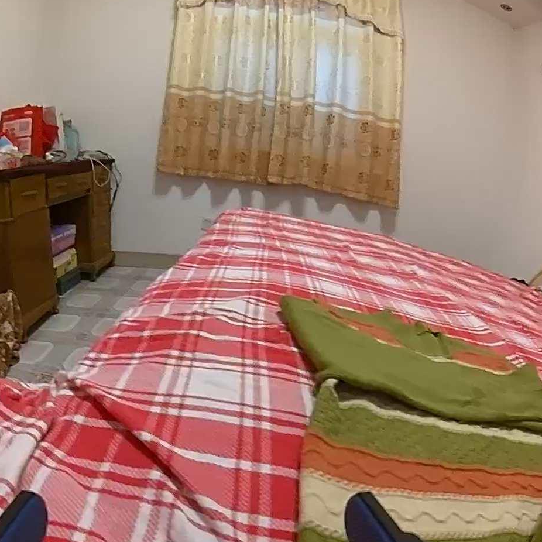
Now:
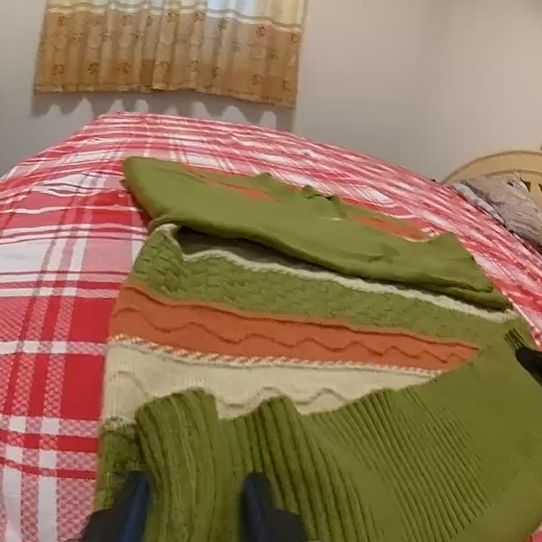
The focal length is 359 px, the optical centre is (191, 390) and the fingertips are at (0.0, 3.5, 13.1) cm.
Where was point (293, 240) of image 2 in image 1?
[410, 390]
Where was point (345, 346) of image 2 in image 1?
[439, 480]
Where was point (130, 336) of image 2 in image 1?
[316, 470]
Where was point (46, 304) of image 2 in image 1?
[251, 433]
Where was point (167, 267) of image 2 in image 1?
[332, 417]
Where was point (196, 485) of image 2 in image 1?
out of view
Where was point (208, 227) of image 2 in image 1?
[355, 381]
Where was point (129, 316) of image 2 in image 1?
[314, 456]
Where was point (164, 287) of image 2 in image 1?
[331, 432]
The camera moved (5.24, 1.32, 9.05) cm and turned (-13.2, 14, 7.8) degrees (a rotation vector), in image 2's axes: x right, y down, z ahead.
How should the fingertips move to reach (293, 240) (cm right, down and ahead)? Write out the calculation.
Match in image 1: (410, 390)
Lens distortion: too large to triangulate
Depth ≈ 22.9 cm
Right of the camera ≈ 7.2 cm
Down from the camera ≈ -10.5 cm
Offset = (right, down, depth) − fingertips = (7.2, -10.5, 22.9) − (0.0, 3.5, 13.1) = (7.2, -14.0, 9.8) cm
Would the fingertips close on that exact spot? no
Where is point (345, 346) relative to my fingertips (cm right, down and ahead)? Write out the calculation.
Match in image 1: (439, 480)
Lens distortion: too large to triangulate
Depth ≈ 17.7 cm
Right of the camera ≈ 8.2 cm
Down from the camera ≈ -2.3 cm
Offset = (right, down, depth) − fingertips = (8.2, -2.3, 17.7) − (0.0, 3.5, 13.1) = (8.2, -5.8, 4.6) cm
Would the fingertips close on that exact spot? no
